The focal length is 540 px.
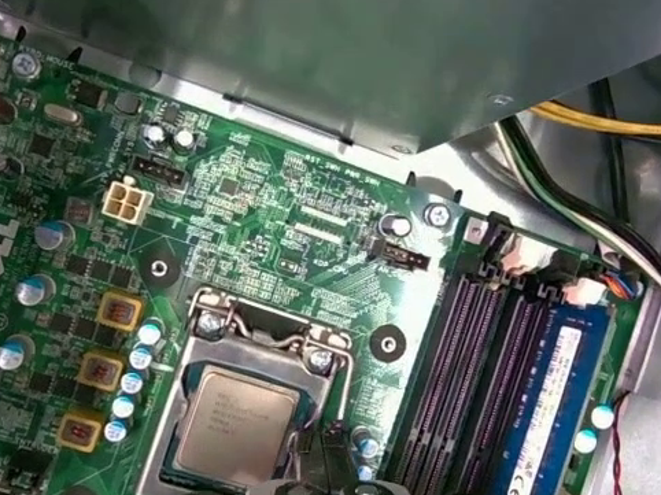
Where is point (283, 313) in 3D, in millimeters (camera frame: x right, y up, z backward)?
(-15, -20, -165)

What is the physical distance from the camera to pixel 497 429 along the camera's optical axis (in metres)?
0.175

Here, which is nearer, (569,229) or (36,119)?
(36,119)

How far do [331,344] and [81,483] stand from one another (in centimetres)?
8.6

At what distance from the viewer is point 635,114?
0.203 m

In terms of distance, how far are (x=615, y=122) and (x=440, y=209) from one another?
53 mm

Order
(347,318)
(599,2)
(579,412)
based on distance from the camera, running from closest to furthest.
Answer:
1. (599,2)
2. (579,412)
3. (347,318)

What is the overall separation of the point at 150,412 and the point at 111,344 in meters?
0.023

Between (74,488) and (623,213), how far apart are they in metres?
0.201

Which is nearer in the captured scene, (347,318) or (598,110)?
(347,318)

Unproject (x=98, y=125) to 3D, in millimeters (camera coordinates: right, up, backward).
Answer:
(-69, 37, -157)

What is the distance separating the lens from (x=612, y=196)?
7.86 inches

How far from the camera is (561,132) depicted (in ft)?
0.642

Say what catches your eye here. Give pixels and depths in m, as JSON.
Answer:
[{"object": "green circuit board", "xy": [263, 198], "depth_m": 0.167}]

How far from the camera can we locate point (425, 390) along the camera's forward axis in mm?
173

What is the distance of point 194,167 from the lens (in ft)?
0.533

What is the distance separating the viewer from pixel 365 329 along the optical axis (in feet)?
0.571

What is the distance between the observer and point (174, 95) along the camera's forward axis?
16.8cm
